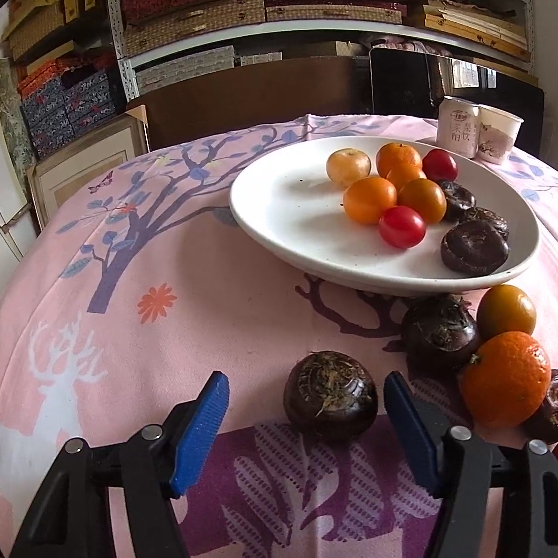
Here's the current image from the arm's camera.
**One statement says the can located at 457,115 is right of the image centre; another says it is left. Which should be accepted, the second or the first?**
The first.

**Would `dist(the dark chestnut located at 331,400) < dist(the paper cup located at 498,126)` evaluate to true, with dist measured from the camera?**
Yes.

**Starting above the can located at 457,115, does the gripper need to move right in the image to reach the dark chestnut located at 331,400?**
No.

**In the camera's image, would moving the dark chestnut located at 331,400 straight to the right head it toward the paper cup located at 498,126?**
Yes.

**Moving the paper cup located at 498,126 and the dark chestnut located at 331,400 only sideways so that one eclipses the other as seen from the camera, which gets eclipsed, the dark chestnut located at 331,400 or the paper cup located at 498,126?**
The paper cup.

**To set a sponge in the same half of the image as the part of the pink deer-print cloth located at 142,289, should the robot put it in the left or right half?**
Left.

